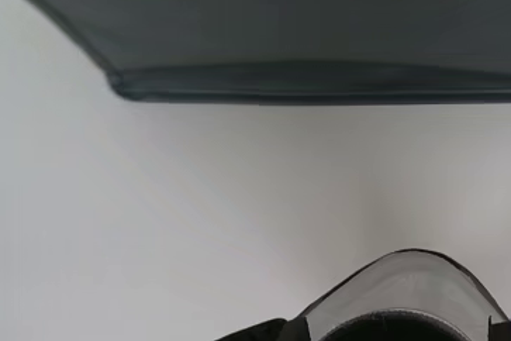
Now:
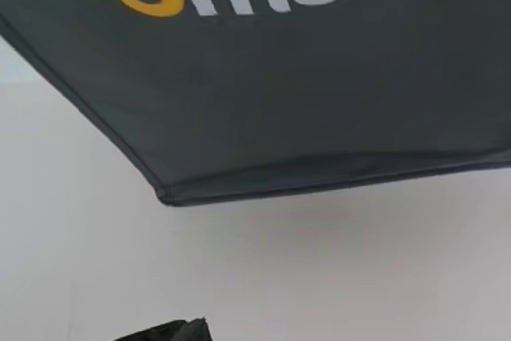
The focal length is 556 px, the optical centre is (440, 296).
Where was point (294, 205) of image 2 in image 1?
[295, 118]
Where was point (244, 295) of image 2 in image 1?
[219, 235]
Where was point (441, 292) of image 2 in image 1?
[474, 265]
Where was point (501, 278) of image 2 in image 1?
out of view
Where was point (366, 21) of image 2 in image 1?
out of view
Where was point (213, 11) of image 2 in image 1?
out of view
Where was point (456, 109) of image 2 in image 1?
out of view
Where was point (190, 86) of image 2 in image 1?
out of view
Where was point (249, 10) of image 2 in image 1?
out of view
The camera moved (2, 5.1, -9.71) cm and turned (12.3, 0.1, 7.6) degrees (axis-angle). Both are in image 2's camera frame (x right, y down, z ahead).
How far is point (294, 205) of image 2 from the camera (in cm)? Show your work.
Match in image 1: (295, 118)
Lens distortion: small
With the camera's turn undone = (295, 118) rotated by (-12.3, -0.1, -7.6) degrees = (286, 262)
Disparity in y = 262 − 205 = 57 px
Pixels from centre = 262 − 296 = -34 px
Depth = (focal length × move down − pixels from centre × move ahead) / disparity = (556 × 5.1 − (-34) × (-9.71)) / 57 = (2835.6 − 330.14) / 57 = 2505.46 / 57 = 44.0 cm
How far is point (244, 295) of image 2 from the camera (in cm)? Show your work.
Match in image 1: (219, 235)
Lens distortion: small
With the camera's turn undone = (219, 235) rotated by (-12.3, -0.1, -7.6) degrees = (219, 385)
Disparity in y = 385 − 295 = 90 px
Pixels from centre = 385 − 296 = 89 px
Depth = (focal length × move down − pixels from centre × move ahead) / disparity = (556 × 5.1 − 89 × (-9.71)) / 90 = (2835.6 − (-864.19)) / 90 = 3699.79 / 90 = 41.1 cm
